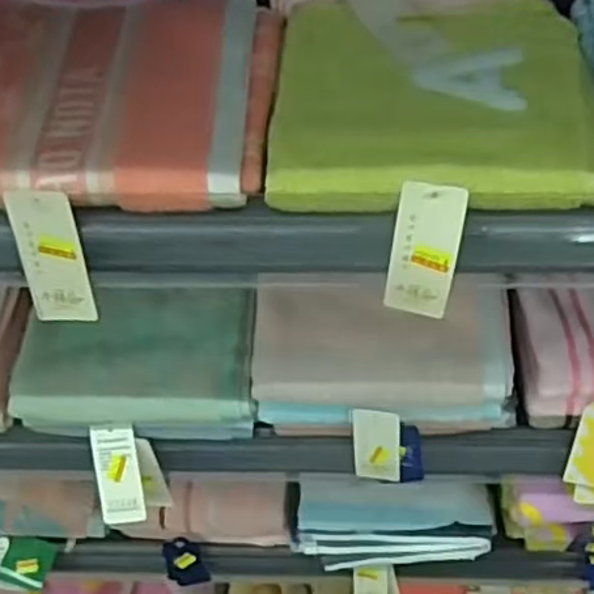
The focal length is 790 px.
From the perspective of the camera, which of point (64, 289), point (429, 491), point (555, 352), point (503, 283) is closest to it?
point (64, 289)

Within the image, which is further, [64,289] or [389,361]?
[389,361]

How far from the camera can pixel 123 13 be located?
52.9 centimetres

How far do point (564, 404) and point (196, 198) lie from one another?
0.32m

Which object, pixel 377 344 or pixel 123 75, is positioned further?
pixel 377 344

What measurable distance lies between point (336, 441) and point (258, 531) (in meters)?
0.22

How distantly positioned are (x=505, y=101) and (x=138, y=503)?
41.4cm

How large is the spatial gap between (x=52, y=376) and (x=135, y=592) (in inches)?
22.75

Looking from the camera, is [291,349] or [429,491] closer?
[291,349]

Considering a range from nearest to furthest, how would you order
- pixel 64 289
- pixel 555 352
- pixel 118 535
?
1. pixel 64 289
2. pixel 555 352
3. pixel 118 535

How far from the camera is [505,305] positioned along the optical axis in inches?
23.93

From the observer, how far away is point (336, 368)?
58.7 centimetres

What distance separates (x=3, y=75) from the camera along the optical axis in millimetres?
505

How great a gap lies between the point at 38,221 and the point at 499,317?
0.33 metres

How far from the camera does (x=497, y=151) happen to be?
0.43 metres

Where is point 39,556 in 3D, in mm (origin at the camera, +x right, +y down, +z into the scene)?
(-274, 280, 854)

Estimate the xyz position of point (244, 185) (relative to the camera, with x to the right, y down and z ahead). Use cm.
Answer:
(-2.7, -5.9, 44.0)

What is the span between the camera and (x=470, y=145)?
1.415ft

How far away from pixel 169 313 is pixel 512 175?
33.9 cm

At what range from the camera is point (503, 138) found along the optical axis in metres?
0.43

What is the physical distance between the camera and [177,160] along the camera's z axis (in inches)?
17.58

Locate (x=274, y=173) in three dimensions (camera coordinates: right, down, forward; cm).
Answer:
(-1.1, -6.5, 43.5)

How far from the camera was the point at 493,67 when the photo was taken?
0.46 metres
